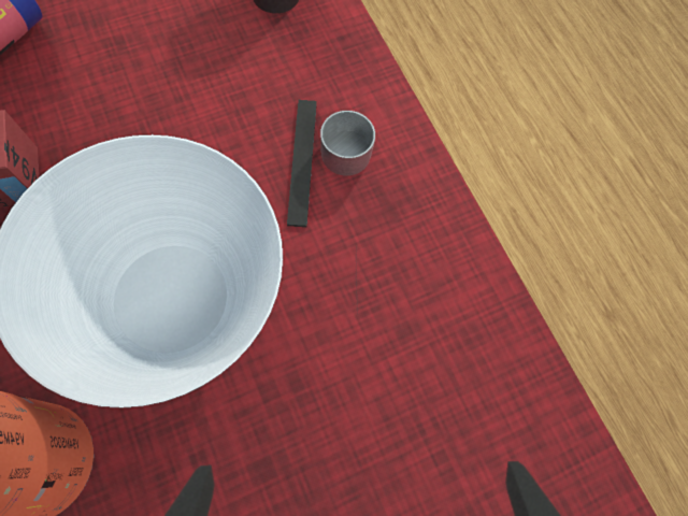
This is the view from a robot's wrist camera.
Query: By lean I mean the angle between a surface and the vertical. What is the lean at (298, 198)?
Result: 90 degrees
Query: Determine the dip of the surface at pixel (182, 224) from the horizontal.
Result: 55 degrees
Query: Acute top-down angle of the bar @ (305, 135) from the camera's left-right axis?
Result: 87 degrees
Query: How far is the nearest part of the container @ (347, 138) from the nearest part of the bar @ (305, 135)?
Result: 0.6 centimeters
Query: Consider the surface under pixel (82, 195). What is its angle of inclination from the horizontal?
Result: 65 degrees
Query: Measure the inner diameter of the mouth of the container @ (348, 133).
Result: 3.5 centimeters
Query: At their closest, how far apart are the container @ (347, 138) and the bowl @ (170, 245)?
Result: 7.9 centimeters
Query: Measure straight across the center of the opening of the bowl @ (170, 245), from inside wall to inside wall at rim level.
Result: 14.7 centimeters
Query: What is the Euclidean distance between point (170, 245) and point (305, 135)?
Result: 12.4 centimeters
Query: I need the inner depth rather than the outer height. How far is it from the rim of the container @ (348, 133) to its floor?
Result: 2.3 centimeters
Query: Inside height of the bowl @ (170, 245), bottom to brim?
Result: 7.2 centimeters
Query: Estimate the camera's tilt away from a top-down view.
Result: 20 degrees
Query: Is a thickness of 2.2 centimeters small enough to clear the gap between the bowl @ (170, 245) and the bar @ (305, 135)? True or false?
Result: true
